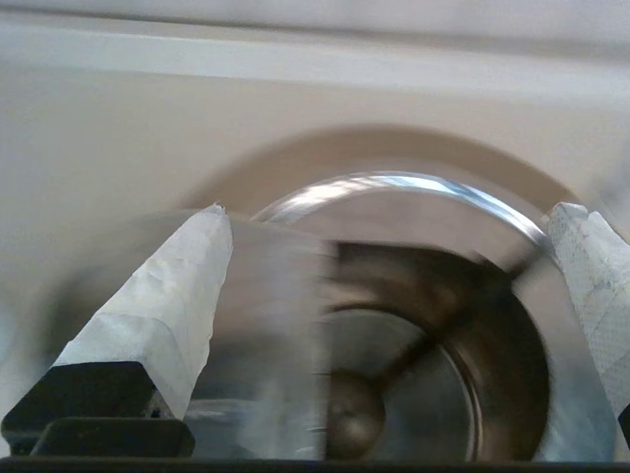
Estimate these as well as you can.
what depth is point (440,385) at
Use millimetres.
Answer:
It's about 221 millimeters away.
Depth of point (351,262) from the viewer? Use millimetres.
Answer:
That's 248 millimeters.
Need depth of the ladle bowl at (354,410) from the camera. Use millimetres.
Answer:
The ladle bowl at (354,410) sits about 214 millimeters away.
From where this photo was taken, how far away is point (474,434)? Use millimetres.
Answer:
Approximately 209 millimeters.
